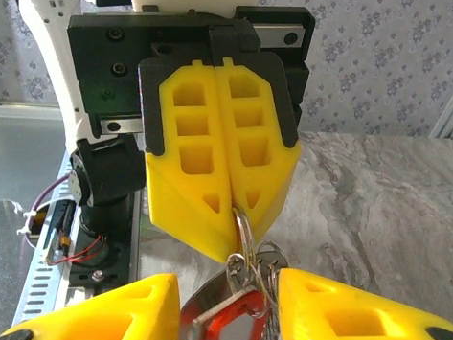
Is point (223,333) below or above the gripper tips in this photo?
below

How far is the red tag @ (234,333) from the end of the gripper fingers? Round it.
0.02 m

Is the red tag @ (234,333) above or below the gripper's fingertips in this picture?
below

